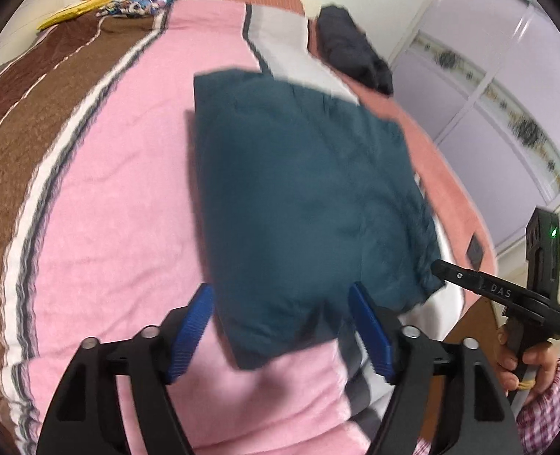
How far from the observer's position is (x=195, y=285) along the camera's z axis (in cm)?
20.3

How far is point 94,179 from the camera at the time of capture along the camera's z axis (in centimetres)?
20.5

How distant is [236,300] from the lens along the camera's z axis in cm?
15.3

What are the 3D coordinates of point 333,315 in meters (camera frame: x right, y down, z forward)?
(0.037, 0.060, 0.146)

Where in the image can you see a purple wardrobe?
(503, 80)

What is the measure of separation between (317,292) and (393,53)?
2163 mm

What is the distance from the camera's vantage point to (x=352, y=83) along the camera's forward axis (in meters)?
0.743

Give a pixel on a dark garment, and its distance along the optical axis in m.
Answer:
[351,55], 0.732 m

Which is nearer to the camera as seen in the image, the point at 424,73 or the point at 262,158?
the point at 262,158

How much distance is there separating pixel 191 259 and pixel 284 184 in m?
0.122

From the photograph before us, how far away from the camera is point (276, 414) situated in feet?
0.552

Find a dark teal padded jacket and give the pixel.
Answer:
(303, 194)

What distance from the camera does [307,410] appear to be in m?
0.178

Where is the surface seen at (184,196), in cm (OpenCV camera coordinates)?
(-10.9, -3.6, 24.4)

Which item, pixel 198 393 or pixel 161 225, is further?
pixel 161 225

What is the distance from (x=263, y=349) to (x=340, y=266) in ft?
0.255

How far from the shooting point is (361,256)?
0.160 meters

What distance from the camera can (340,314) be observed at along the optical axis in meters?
0.147

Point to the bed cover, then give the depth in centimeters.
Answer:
[116, 194], 21.0 centimeters

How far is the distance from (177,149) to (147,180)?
66 mm

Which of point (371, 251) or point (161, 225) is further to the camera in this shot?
point (161, 225)
